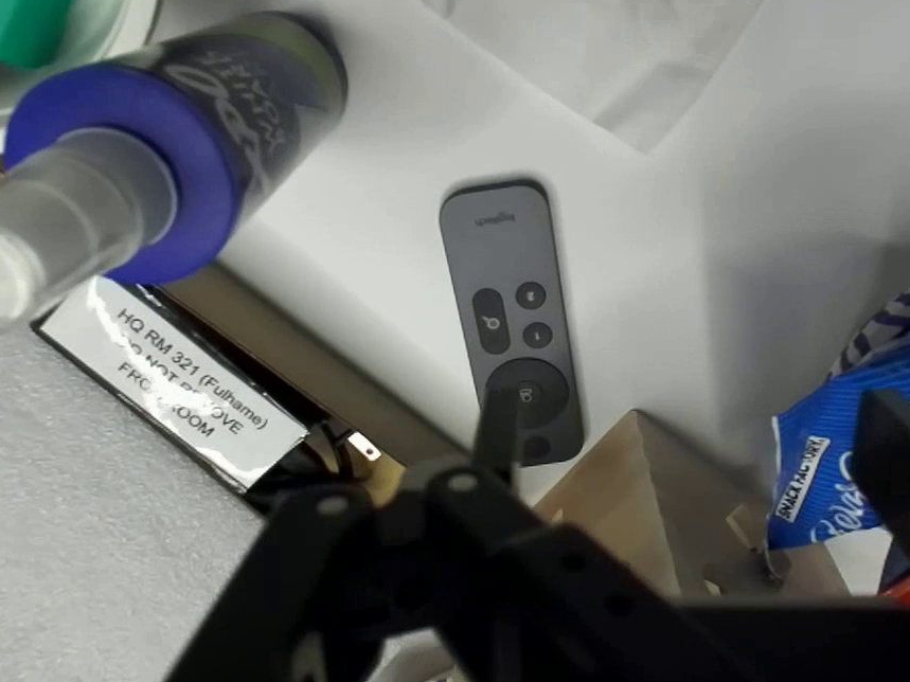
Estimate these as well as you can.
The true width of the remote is 4.6 centimetres.
